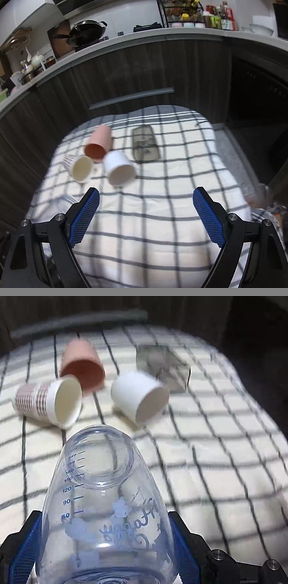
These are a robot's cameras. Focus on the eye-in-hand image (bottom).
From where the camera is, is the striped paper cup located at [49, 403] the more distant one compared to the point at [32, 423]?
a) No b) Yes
a
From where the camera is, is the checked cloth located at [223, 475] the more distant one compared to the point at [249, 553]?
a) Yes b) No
a
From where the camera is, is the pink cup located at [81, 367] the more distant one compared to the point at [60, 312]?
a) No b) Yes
a
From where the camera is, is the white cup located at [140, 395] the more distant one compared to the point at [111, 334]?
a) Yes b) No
b
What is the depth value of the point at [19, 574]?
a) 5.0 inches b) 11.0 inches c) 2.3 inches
c
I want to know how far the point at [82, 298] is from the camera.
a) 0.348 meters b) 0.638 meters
b
